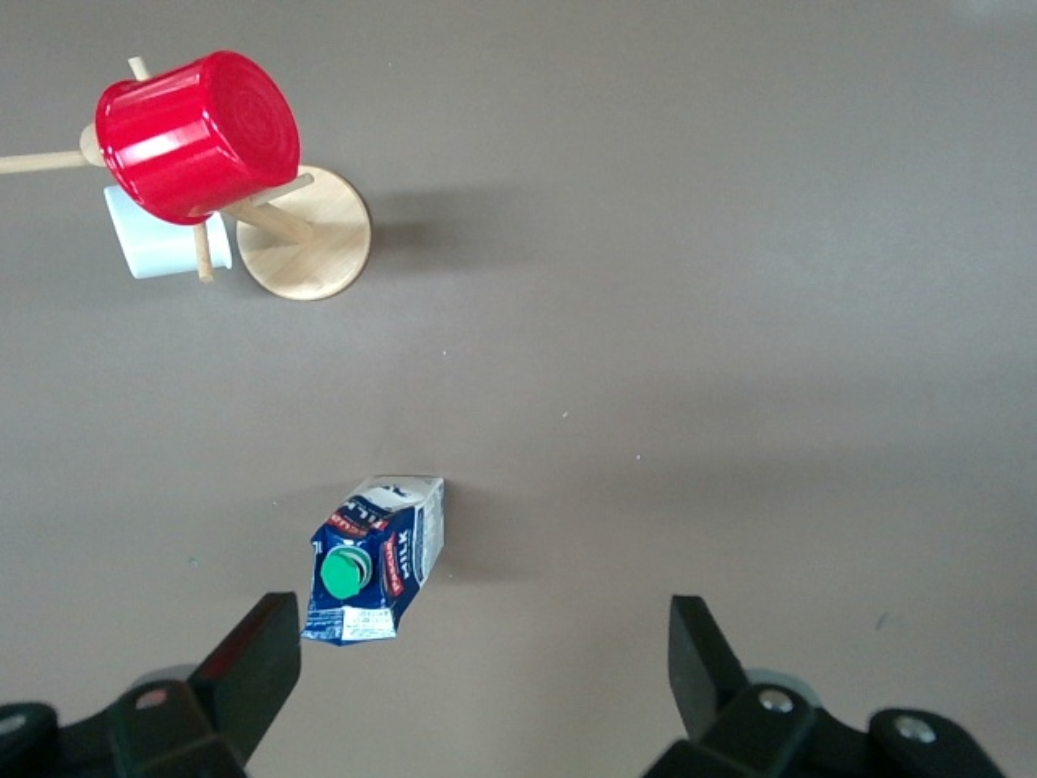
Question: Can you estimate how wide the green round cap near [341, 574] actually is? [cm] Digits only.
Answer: 3.3

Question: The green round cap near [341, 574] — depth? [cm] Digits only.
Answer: 42.8

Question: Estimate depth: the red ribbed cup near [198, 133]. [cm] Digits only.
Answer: 29.6

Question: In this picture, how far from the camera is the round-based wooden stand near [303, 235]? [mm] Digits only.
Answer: 577

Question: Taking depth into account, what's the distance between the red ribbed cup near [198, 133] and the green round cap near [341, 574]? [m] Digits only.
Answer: 0.281

